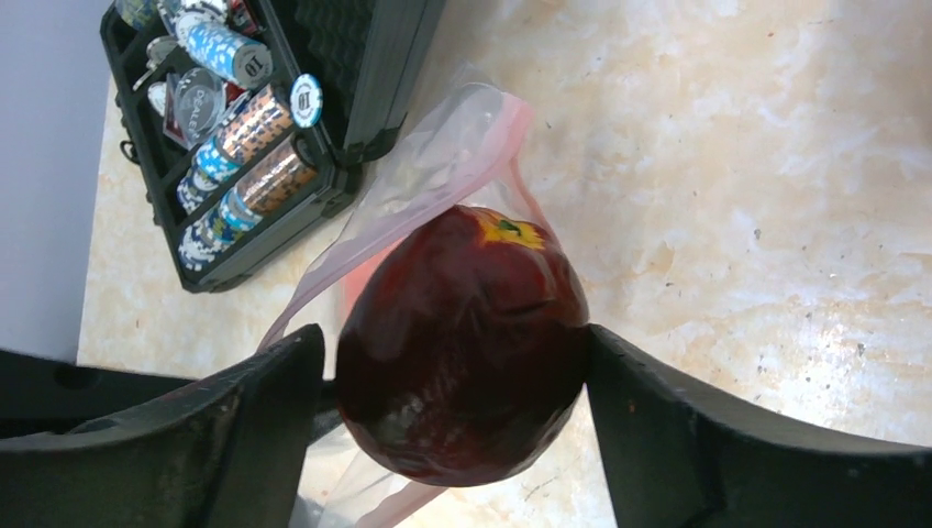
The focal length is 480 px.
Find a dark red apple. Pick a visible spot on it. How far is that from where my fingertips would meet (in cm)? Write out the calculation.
Where the fingertips would meet: pixel (453, 333), depth ~ 14.9 cm
Dark red apple: pixel (464, 358), depth ~ 11.8 cm
Ahead = object depth - fingertip depth = 11.8 - 14.9 = -3.1 cm
Right of the fingertips ~ 0.3 cm
Down from the fingertips ~ 0.2 cm
Distance = sqrt(ahead**2 + right**2 + down**2) = sqrt((-3.1)**2 + 0.3**2 + 0.2**2) = 3.1 cm
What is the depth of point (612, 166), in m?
0.330
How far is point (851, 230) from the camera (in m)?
0.272
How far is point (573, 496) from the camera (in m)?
0.339
